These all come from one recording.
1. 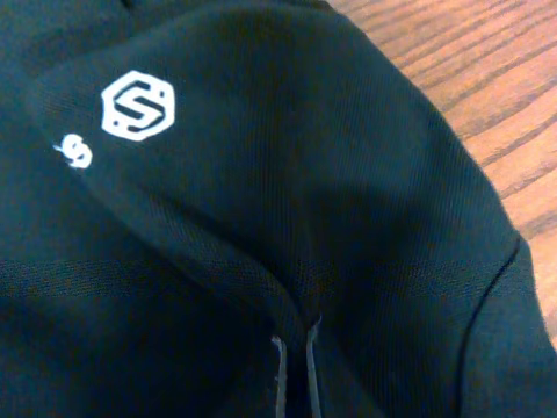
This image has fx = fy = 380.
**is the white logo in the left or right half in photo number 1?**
Left

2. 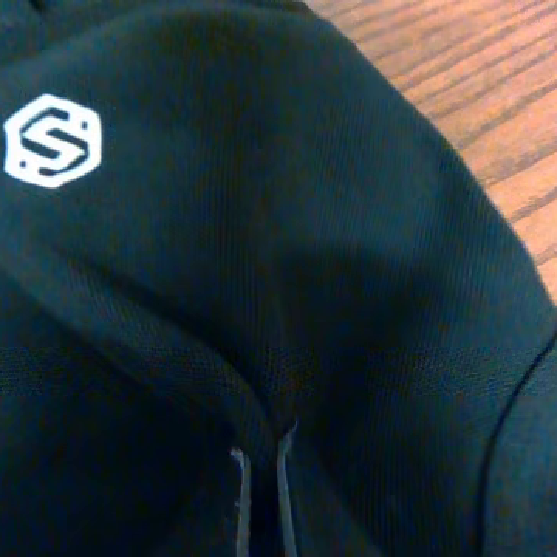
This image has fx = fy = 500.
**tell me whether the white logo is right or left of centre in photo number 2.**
Left

